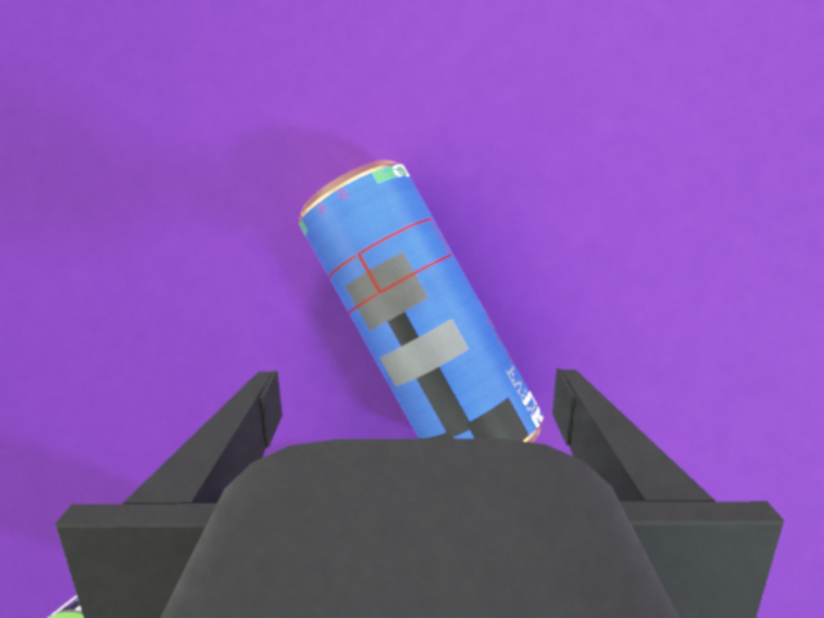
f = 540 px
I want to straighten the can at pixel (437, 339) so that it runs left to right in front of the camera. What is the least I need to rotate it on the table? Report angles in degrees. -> approximately 60 deg
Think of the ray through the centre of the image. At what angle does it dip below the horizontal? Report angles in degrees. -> approximately 74 deg
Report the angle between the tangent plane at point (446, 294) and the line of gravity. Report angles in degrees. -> approximately 42 deg
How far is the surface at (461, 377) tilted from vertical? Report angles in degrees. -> approximately 69 deg
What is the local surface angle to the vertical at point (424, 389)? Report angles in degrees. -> approximately 77 deg
